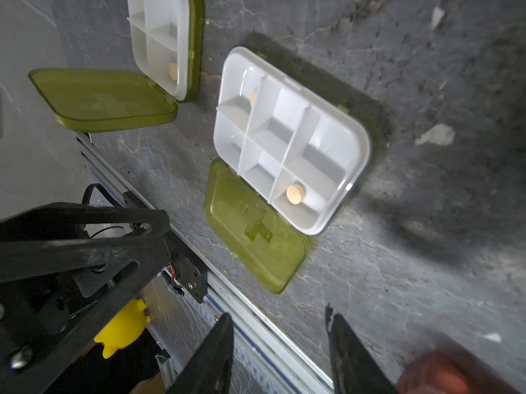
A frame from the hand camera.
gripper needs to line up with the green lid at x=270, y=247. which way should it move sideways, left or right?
left
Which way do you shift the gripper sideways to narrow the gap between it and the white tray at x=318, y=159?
right
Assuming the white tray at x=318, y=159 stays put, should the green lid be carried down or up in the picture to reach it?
up
